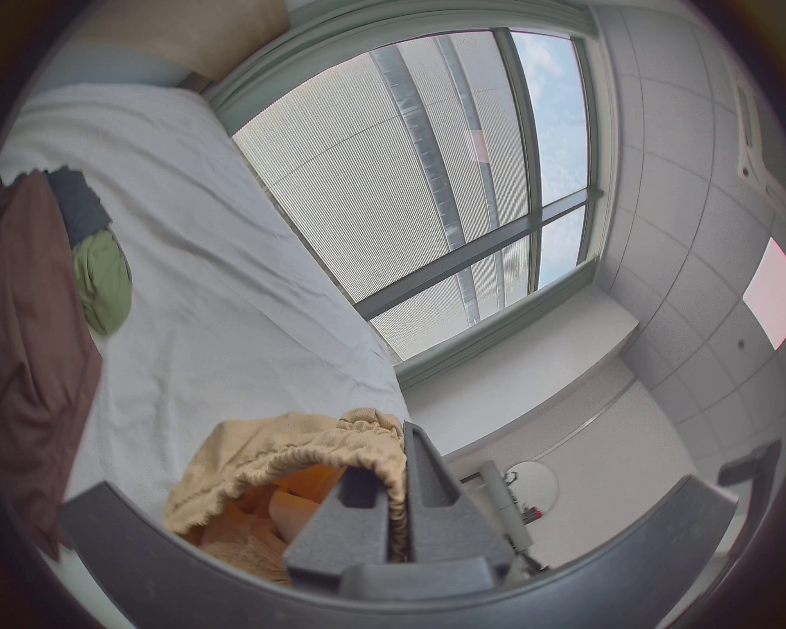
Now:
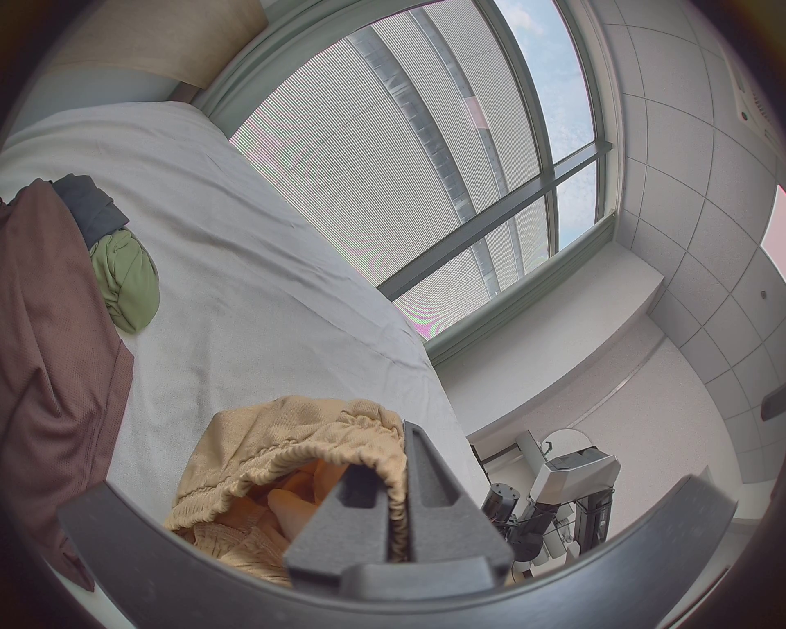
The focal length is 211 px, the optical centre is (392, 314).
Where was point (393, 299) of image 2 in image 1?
[369, 318]
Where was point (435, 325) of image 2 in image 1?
[408, 348]
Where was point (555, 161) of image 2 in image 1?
[545, 203]
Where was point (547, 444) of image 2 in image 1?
[512, 474]
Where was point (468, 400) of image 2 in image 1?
[432, 426]
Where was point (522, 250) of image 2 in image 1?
[505, 282]
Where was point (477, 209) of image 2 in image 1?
[466, 238]
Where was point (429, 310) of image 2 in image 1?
[405, 332]
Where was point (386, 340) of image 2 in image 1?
[353, 361]
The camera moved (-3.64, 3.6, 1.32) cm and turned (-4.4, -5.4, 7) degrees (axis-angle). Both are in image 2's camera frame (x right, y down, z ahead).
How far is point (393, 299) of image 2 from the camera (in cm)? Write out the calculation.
Same point in image 1: (369, 318)
Lens distortion: small
Without the rotation = (369, 318) rotated by (4.4, 5.4, -7) degrees = (389, 303)
Disparity in x = 389 − 393 = -4 px, too small to triangulate
Estimated depth ≈ 154.6 cm
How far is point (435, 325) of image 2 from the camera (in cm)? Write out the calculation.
Same point in image 1: (408, 348)
Lens distortion: small
Without the rotation = (408, 348) rotated by (4.4, 5.4, -7) degrees = (431, 328)
Disparity in x = 431 − 435 = -4 px, too small to triangulate
Estimated depth ≈ 190.8 cm
